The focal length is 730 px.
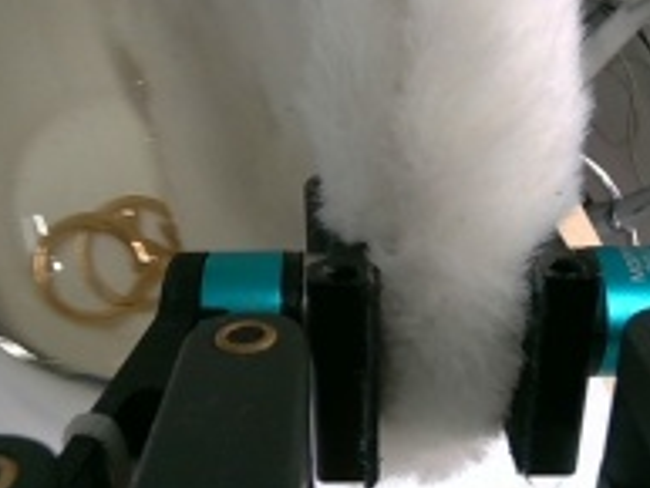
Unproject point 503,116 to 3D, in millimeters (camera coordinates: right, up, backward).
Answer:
(22, 16, -89)

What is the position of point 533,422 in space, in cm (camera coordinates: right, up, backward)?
(2.7, -2.3, -9.2)

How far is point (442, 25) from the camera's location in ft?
0.287

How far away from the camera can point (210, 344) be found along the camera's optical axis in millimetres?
75

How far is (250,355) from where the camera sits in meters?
0.073

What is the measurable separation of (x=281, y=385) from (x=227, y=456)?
1.0 centimetres

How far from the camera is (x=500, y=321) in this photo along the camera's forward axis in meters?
0.092

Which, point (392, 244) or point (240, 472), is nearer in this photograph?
point (240, 472)

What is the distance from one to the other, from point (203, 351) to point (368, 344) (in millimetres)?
22

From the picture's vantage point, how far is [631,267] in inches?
3.47

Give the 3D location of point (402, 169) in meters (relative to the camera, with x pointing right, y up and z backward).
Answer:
(0.010, 0.009, -0.091)

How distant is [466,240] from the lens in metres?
0.091

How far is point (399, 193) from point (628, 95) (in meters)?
1.742

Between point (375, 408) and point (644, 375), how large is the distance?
1.38 inches

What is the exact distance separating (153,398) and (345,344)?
23 millimetres

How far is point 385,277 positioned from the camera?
0.094m

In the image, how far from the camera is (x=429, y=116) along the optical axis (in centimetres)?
8.9

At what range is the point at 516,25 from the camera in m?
0.088

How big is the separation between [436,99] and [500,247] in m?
0.020
